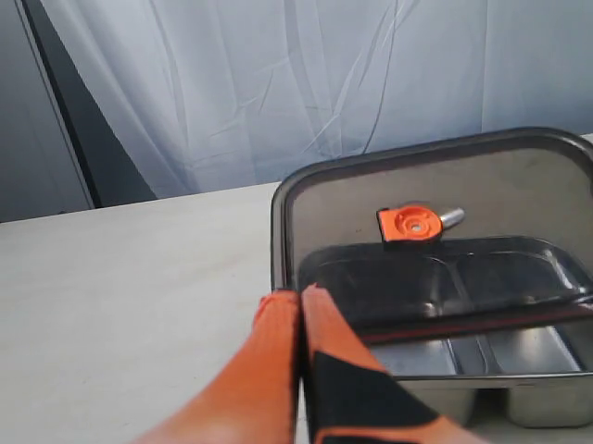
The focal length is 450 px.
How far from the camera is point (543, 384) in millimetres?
268

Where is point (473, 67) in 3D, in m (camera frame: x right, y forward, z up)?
(0.294, 0.761, 0.223)

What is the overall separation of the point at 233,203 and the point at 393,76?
13.35 inches

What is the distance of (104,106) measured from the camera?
76.2 cm

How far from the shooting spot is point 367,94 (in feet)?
2.502

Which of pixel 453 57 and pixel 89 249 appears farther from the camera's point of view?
pixel 453 57

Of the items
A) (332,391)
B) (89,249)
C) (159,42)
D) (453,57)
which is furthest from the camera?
(453,57)

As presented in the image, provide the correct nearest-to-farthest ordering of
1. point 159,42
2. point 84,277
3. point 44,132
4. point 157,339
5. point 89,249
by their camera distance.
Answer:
1. point 157,339
2. point 84,277
3. point 89,249
4. point 159,42
5. point 44,132

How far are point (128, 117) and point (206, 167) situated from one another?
153mm

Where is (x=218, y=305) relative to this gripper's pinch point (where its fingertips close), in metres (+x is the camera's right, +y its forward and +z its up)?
(-0.078, 0.336, -0.072)

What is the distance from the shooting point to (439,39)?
736 millimetres

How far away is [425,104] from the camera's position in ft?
2.560

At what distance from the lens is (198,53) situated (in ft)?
2.285

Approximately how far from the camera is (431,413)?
65 millimetres

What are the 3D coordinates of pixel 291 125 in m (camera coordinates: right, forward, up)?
(-0.006, 0.769, 0.129)

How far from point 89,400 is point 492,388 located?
30.0 cm

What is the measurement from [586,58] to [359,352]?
0.883 m

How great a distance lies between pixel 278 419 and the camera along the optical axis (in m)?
0.064

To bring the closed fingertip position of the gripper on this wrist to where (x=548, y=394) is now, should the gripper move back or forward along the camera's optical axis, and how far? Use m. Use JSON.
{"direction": "forward", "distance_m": 0.159}

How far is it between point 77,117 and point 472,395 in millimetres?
984

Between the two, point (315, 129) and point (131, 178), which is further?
point (131, 178)

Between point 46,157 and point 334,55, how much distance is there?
0.710m

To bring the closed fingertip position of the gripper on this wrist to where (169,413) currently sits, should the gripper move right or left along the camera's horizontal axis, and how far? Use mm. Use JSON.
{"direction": "left", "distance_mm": 97}

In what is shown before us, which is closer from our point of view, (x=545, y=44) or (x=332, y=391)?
(x=332, y=391)

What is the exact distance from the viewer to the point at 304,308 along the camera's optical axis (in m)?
0.102

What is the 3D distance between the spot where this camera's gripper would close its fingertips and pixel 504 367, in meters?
0.296

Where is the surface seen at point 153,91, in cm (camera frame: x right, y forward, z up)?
(-22.4, 72.5, 17.5)
